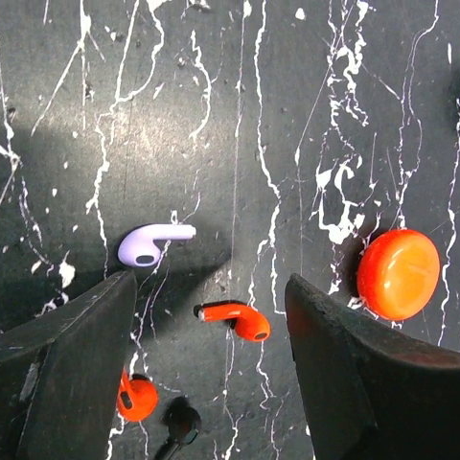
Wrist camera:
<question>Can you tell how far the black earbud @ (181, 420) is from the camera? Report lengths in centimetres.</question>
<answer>Roughly 16.4 cm.</answer>
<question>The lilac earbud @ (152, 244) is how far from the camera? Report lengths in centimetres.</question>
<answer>Its depth is about 15.1 cm.</answer>
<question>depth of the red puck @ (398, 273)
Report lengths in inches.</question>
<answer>Approximately 7.4 in.</answer>
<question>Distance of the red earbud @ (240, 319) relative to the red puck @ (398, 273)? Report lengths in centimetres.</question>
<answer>Straight line: 8.6 cm.</answer>
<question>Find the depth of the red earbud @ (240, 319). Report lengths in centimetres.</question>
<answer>It's roughly 16.9 cm from the lens.</answer>
